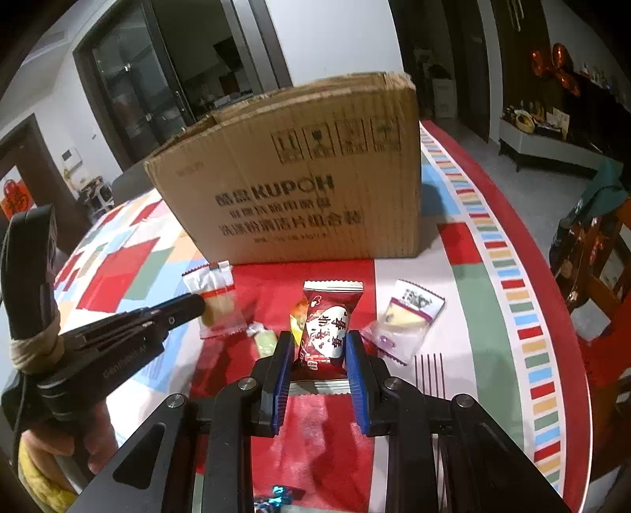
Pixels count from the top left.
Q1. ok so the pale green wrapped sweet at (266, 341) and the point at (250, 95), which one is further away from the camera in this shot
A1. point at (250, 95)

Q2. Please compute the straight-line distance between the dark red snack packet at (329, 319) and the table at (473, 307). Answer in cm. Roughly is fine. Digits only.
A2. 13

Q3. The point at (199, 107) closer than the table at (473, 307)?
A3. No.

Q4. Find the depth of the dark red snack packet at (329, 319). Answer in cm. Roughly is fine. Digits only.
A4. 12

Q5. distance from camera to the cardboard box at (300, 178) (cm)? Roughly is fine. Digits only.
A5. 17

